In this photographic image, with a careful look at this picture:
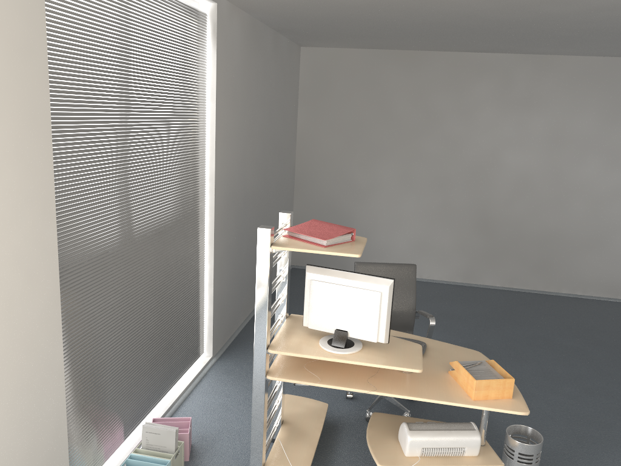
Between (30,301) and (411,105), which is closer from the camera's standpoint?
(30,301)

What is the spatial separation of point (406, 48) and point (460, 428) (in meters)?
4.93

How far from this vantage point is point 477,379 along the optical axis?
291cm

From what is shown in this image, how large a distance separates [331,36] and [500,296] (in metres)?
3.81

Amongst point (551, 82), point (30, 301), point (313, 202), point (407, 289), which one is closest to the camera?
point (30, 301)

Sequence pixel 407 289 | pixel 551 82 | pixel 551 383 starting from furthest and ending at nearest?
pixel 551 82, pixel 551 383, pixel 407 289

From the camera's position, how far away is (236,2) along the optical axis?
4.29 metres

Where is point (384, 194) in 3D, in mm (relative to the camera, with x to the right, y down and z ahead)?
(989, -517, 7215)

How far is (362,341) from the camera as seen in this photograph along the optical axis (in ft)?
10.2

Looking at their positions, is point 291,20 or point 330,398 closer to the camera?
point 330,398

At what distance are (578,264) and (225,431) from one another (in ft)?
17.3

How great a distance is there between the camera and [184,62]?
374 cm

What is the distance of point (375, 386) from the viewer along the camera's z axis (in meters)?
2.93

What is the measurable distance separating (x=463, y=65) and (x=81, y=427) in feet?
19.2

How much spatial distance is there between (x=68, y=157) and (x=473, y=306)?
514cm

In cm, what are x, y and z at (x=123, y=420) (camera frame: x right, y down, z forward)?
(-116, 116, 335)

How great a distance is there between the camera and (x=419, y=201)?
7.15m

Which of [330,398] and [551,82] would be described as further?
[551,82]

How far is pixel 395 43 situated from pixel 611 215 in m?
3.44

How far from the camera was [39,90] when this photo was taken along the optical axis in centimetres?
223

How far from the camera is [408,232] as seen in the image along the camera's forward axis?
7.26 metres

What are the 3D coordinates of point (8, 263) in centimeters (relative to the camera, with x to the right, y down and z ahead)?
(-120, 12, 215)

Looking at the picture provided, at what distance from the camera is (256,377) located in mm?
2987
